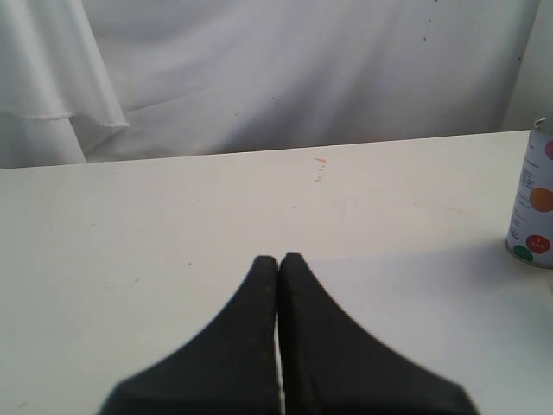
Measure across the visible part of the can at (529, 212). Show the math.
Actual span ≈ 12.5 cm
Endpoints: (529, 137), (529, 262)
Apparent span = 262 - 137 = 125 px
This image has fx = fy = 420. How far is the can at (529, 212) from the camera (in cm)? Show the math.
Distance = focal length * actual span / apparent span = 420 * 12.5 / 125 = 42.0 cm
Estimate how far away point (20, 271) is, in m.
0.464
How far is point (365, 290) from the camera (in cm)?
40.4
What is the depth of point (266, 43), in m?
0.778
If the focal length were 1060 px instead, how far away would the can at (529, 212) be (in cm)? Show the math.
Distance = focal length * actual span / apparent span = 1060 * 12.5 / 125 = 106.0 cm
